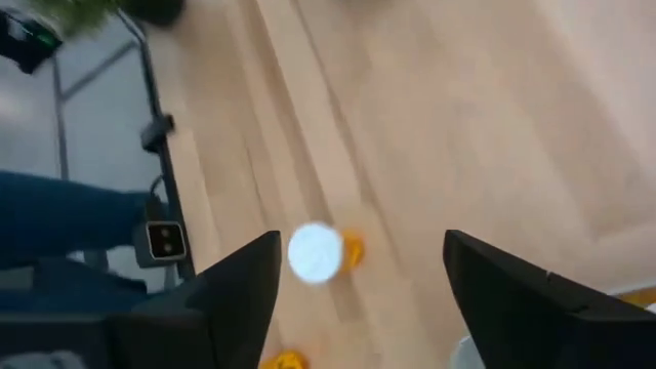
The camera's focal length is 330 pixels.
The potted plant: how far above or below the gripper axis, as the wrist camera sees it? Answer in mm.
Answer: 102mm up
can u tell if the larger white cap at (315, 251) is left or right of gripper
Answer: left
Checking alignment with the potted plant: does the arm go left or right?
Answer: left
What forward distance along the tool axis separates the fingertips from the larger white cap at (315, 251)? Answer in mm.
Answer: 124mm
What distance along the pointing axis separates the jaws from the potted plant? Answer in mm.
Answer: 290mm
